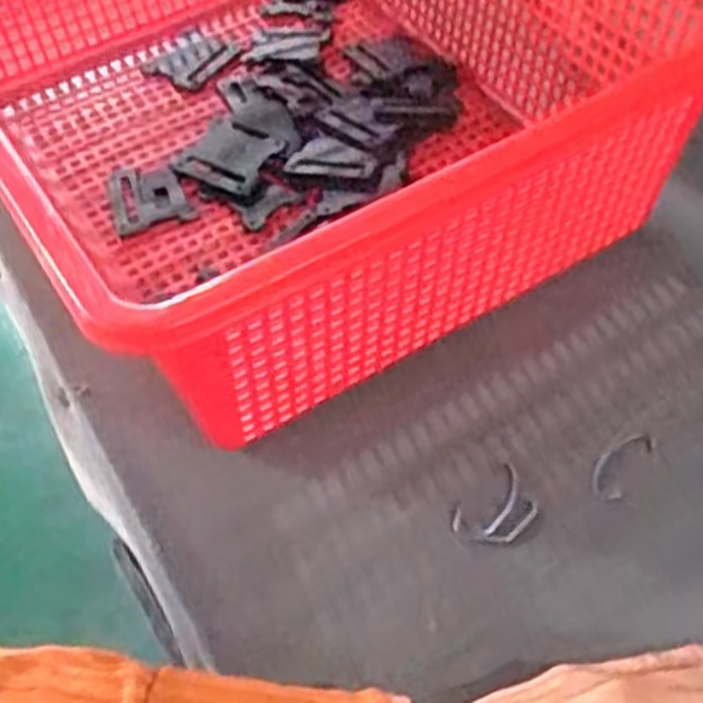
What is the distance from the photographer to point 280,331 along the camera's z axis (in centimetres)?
36.8

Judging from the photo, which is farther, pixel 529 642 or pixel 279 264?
pixel 529 642

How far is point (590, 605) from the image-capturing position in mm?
378

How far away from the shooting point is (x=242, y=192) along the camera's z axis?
53.1cm

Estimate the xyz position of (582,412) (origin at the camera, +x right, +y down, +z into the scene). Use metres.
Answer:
(0.102, 0.027, 0.434)

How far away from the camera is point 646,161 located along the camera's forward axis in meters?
0.434

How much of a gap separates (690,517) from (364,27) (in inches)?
14.98

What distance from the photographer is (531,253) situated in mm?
440

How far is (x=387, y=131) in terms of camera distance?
54.7 centimetres

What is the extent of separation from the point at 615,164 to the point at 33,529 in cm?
101.2

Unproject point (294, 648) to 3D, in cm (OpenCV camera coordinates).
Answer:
(-2.1, 11.2, 37.7)

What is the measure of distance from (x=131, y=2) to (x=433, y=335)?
0.330 metres

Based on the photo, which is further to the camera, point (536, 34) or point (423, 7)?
point (423, 7)

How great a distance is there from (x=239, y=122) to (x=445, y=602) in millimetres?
304

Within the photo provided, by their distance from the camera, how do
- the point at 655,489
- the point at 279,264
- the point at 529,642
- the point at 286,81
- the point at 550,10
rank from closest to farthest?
the point at 279,264, the point at 529,642, the point at 655,489, the point at 550,10, the point at 286,81

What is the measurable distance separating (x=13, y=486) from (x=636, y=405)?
1001 mm

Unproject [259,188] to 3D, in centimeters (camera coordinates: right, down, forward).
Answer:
(-4.9, -8.7, 53.2)

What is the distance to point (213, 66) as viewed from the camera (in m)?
0.616

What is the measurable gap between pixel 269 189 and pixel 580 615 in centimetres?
27.7

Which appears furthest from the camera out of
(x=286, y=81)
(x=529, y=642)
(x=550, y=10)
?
(x=286, y=81)

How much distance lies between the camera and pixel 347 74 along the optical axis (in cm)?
58.3

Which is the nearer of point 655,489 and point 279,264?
point 279,264

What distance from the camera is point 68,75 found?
0.618m
